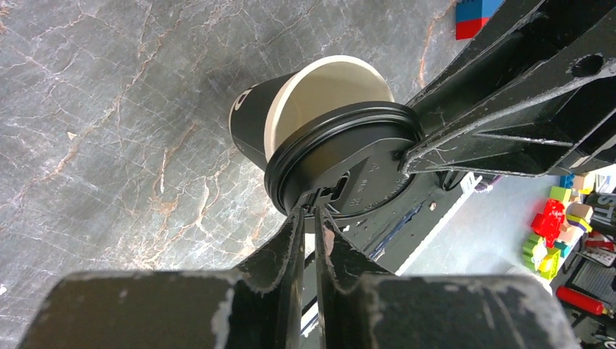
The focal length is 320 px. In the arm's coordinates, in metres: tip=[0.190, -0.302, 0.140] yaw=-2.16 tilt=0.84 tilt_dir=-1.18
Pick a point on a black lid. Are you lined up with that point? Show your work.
Black lid: at (349, 175)
Spot straight below the gripper: (225, 169)
Offset right in the picture: about 0.019 m
Offset up in the picture: about 0.019 m
Picture right, in the arm's axes = (cos(yaw), sin(yaw)) = (cos(-2.16), sin(-2.16)) = (-0.556, -0.831)
Picture up, in the arm's axes = (-sin(yaw), cos(yaw)) = (0.831, -0.556)
Move = offset right * picture right + offset up * picture up = 0.019 * (-0.556, -0.831) + 0.019 * (0.831, -0.556) = (0.005, -0.026) m
Target = tip + move = (0.190, -0.302) + (0.005, -0.026) = (0.195, -0.328) m
Length of the move = sqrt(0.005^2 + (-0.026)^2) = 0.026 m
Lined up (within 0.02 m)? 0.026 >= 0.02, so no
